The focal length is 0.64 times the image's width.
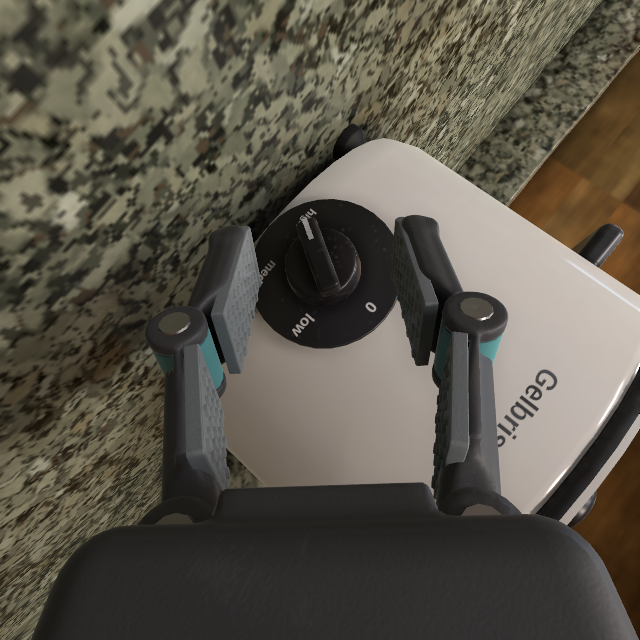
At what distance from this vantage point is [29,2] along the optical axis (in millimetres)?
89

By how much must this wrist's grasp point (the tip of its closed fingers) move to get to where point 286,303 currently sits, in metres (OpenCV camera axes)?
(-0.017, 0.007, 0.058)

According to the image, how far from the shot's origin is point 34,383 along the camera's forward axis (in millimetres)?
169

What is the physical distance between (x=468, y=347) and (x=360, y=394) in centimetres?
9.1

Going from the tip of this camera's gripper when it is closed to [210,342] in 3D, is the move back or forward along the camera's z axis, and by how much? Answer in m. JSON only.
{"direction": "back", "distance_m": 0.028}

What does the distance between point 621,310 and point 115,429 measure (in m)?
0.280

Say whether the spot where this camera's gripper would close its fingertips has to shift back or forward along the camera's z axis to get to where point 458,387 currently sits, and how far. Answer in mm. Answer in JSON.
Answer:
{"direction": "back", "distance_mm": 51}

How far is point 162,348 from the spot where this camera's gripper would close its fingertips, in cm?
5.8

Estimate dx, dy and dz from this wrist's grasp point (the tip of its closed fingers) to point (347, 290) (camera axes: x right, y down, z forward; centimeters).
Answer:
(1.0, 0.2, 4.6)

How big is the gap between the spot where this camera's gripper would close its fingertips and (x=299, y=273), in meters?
0.047

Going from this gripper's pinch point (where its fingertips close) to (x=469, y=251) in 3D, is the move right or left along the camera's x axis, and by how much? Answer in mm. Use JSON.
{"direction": "right", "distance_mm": 68}

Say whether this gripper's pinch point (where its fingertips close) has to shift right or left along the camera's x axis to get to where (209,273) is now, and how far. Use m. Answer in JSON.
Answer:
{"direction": "left", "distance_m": 0.033}

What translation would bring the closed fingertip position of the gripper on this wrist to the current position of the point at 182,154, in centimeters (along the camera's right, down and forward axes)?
(-5.1, -4.5, 1.5)

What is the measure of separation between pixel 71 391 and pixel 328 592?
0.606 ft

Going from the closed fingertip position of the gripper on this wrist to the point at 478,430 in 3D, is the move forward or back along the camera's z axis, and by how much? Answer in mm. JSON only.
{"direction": "back", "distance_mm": 58}

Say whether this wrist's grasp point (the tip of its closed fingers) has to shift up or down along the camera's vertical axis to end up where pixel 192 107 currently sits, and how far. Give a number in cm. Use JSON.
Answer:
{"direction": "up", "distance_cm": 5.7}

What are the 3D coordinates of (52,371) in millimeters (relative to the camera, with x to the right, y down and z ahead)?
(-110, 21, 173)

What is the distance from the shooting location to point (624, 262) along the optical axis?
0.517 meters

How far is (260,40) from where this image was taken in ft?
0.474

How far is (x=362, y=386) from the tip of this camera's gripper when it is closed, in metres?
0.068
